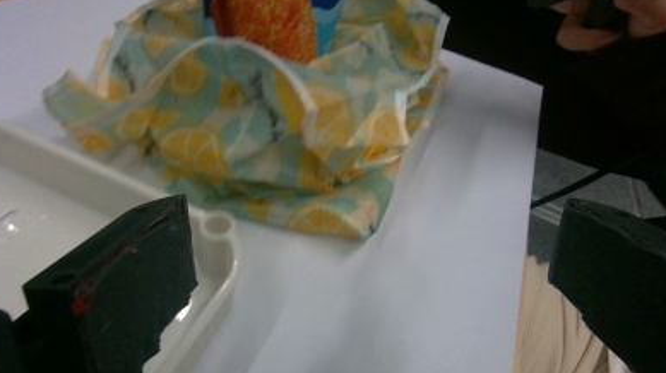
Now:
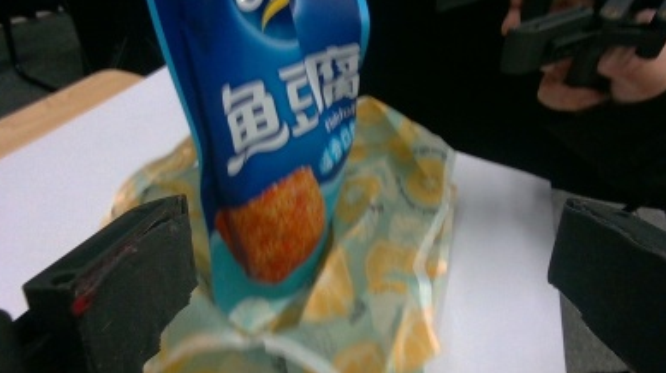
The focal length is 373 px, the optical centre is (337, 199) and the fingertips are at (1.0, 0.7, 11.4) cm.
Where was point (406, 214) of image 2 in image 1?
[395, 72]
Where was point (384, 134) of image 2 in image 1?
[382, 4]
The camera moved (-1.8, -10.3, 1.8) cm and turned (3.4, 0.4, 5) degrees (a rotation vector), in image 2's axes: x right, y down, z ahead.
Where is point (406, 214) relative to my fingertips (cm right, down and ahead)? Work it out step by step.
Same point in image 1: (395, 72)
Lens distortion: small
With the camera's turn undone = (395, 72) rotated by (-3.4, -0.4, -5) degrees = (381, 92)
Disparity in y = 92 - 214 = -122 px
Pixels from centre = 92 - 199 = -107 px
Depth = (focal length * move down - pixels from centre * move ahead) / disparity = (373 * (-10.3) - (-107) * 1.8) / (-122) = (-3841.9 - (-192.6)) / (-122) = -3649.3 / (-122) = 29.9 cm
Right of the camera = (x - centre x) * depth / focal length = (406 - 337) * 29.9 / 373 = 5.5 cm
Down from the camera = (y - centre y) * depth / focal length = (214 - 199) * 29.9 / 373 = 1.2 cm
From the fingertips = (right, down, depth) - fingertips = (5.5, 1.2, 29.9) - (1.0, 0.7, 11.4) = (4.5, 0.5, 18.5) cm
Is that point where the fingertips would close? no
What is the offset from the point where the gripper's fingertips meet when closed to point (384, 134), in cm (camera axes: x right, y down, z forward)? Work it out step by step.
Same point in image 1: (382, 4)
Lens distortion: small
With the camera's turn undone = (382, 4) rotated by (-3.4, -0.4, -5) degrees = (362, 29)
Disparity in y = 29 - 134 = -105 px
Pixels from centre = 29 - 199 = -170 px
Depth = (focal length * move down - pixels from centre * move ahead) / disparity = (373 * (-10.3) - (-170) * 1.8) / (-105) = (-3841.9 - (-306)) / (-105) = -3535.9 / (-105) = 33.7 cm
Right of the camera = (x - centre x) * depth / focal length = (384 - 337) * 33.7 / 373 = 4.2 cm
Down from the camera = (y - centre y) * depth / focal length = (134 - 199) * 33.7 / 373 = -5.9 cm
From the fingertips = (right, down, depth) - fingertips = (4.2, -5.9, 33.7) - (1.0, 0.7, 11.4) = (3.2, -6.6, 22.3) cm
Is that point where the fingertips would close? no
